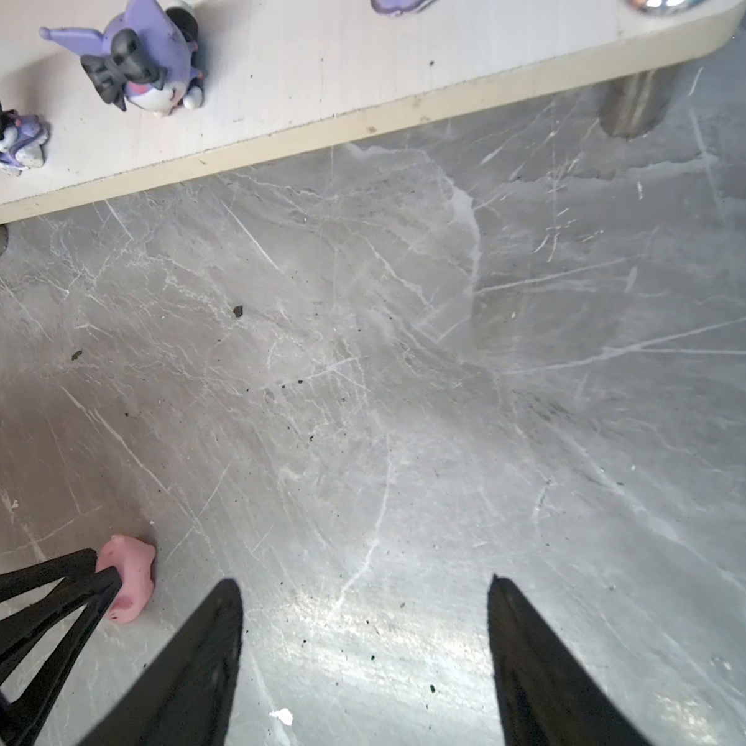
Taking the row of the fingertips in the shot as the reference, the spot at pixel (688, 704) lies below it.
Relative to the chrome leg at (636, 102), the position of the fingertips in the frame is lower.
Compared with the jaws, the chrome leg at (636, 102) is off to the right.
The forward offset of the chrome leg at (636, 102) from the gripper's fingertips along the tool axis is 5.1 inches.
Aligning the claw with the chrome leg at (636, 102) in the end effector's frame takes 4.4 inches to the right and 3.9 inches up.
